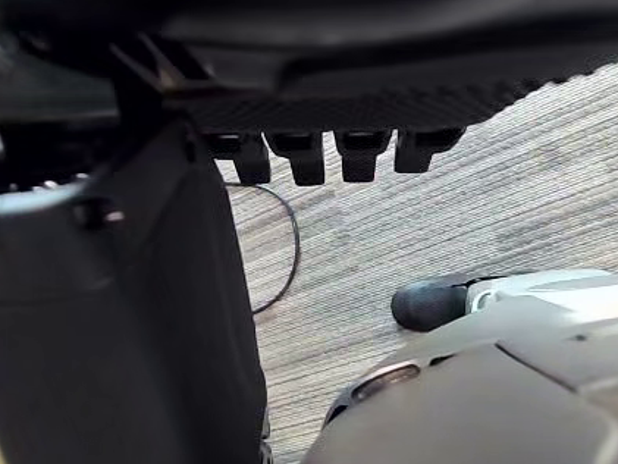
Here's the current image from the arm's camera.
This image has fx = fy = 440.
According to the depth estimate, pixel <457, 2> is 4.5 cm from the camera.
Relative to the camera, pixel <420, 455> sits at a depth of 6.8 cm.
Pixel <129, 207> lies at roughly 4.9 cm from the camera.
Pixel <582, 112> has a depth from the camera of 51.5 cm.
